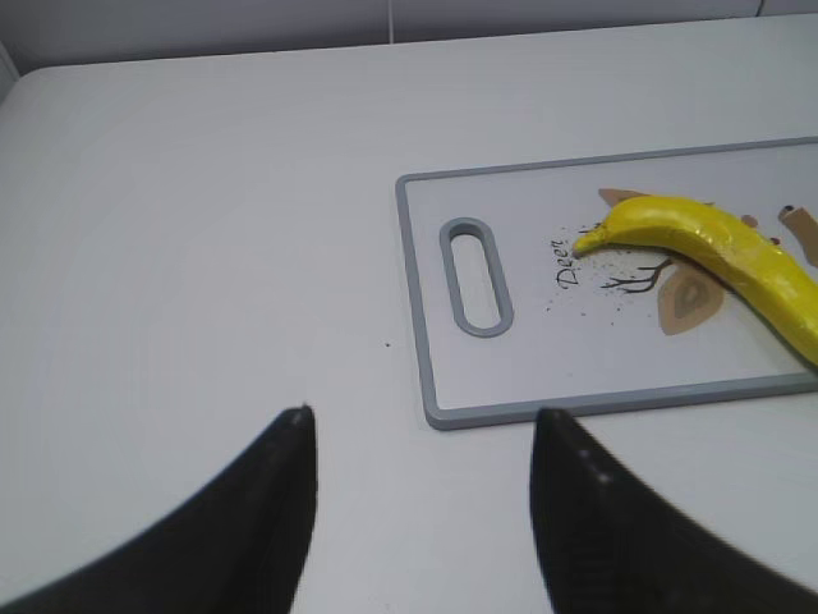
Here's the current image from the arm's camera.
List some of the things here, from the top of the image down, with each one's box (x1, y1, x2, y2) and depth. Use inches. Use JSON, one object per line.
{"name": "white cutting board", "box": [397, 139, 818, 429], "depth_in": 15.8}
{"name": "yellow banana", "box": [574, 196, 818, 366], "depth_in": 15.6}

